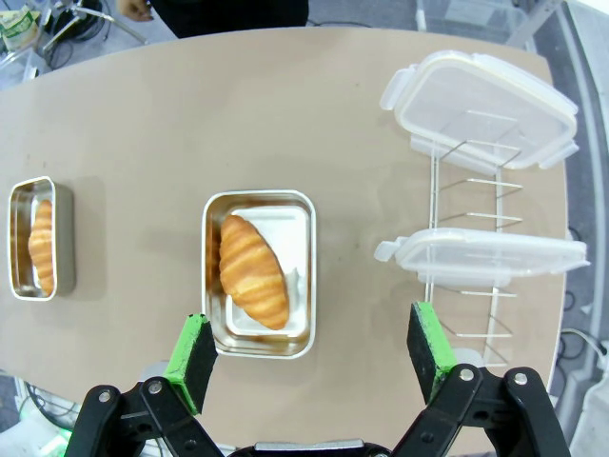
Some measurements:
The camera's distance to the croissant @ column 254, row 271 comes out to thirty-eight centimetres.
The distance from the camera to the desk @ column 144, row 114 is forty-five centimetres.
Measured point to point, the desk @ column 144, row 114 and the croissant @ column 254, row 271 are twenty-nine centimetres apart.
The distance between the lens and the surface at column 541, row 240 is twenty-four centimetres.
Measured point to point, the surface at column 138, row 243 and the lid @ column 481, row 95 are forty-five centimetres apart.
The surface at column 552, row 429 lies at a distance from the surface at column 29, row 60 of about two hundred thirty-six centimetres.
